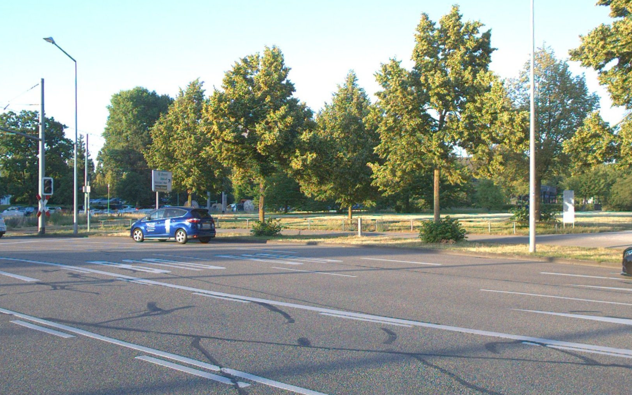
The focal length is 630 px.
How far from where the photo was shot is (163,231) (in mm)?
28398

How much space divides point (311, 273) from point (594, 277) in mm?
6680

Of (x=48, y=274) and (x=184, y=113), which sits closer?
(x=48, y=274)

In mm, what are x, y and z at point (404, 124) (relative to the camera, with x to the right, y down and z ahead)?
(3543, -2802, 25438)

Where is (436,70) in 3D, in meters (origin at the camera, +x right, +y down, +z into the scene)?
(4.86, -4.89, 25.70)

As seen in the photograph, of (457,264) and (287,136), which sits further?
(287,136)

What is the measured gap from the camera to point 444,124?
1020 inches

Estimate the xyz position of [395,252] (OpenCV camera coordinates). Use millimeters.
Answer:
(2928, 1921, 23395)

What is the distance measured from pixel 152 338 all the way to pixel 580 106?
28397mm

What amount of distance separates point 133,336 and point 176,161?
130 ft

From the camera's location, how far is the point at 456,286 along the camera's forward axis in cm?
1294

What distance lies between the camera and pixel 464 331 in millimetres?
8072

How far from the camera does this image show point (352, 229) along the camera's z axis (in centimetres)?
3696

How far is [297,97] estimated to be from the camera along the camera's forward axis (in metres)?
33.3

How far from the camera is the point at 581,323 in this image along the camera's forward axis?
350 inches

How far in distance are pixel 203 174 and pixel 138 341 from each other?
123ft

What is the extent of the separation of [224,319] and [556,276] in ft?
31.6

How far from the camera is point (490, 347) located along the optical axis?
283 inches

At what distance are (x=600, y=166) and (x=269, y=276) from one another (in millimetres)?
12413

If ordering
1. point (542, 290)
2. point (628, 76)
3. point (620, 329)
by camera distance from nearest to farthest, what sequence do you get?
point (620, 329), point (542, 290), point (628, 76)

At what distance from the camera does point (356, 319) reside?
8.83 m

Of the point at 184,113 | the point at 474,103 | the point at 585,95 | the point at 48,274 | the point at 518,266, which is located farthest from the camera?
the point at 184,113
